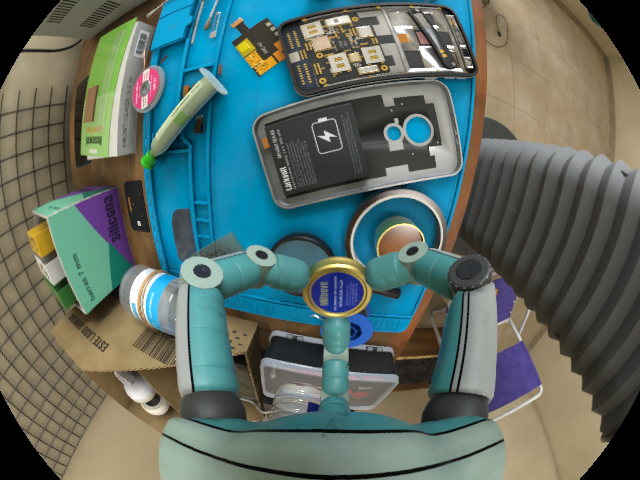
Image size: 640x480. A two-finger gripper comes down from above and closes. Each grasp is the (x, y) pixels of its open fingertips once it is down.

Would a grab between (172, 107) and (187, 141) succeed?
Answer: Yes

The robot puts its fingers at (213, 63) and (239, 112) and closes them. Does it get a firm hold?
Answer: No

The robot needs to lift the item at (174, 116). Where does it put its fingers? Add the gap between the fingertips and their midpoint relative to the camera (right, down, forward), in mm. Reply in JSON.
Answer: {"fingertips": [[171, 109], [188, 140]], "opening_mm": 38, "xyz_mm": [-121, -99, 136]}

